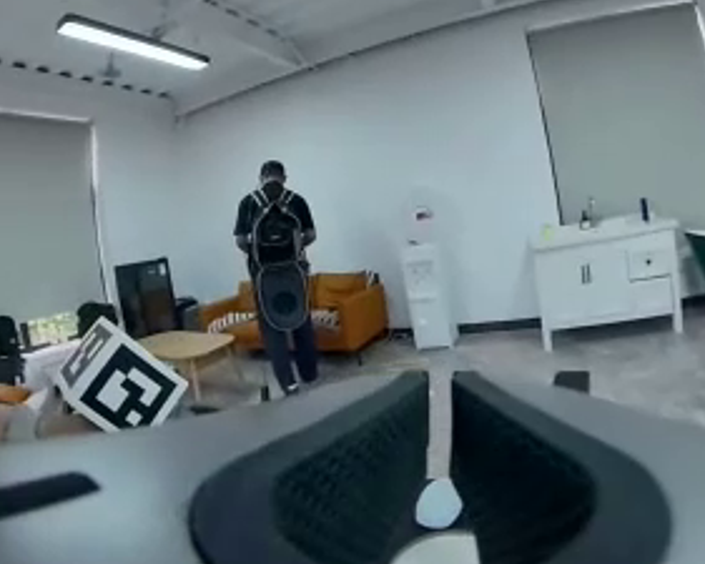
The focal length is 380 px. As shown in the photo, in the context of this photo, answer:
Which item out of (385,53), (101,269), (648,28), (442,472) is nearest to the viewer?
(442,472)

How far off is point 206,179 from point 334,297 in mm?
2164

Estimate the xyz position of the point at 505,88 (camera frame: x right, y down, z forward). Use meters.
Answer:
(1.220, -1.560, 2.623)

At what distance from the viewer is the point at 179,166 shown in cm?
453.9

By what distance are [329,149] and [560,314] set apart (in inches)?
98.66

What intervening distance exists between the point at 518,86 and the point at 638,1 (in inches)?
51.36

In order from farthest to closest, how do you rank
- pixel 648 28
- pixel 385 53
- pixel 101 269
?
pixel 101 269
pixel 385 53
pixel 648 28

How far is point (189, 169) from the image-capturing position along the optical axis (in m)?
4.453

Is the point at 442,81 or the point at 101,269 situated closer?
the point at 442,81

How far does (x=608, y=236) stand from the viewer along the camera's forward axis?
2095 millimetres

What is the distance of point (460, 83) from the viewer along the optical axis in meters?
2.782

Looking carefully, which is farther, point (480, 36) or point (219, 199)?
point (219, 199)

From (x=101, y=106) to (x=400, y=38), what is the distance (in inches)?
128.97

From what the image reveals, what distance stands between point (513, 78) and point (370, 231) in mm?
1861

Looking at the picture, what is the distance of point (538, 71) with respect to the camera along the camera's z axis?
2.497 metres

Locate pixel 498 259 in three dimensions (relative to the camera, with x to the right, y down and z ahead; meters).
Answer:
(1.188, -0.158, 2.966)

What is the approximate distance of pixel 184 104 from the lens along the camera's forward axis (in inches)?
165.41

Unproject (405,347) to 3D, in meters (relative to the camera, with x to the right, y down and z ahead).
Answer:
(0.434, 0.561, 3.252)

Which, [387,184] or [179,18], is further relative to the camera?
[387,184]

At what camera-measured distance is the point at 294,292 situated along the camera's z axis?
2611 mm

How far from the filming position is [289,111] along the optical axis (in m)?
3.622

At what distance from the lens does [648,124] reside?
2195 millimetres

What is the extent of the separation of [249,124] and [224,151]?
0.469 m
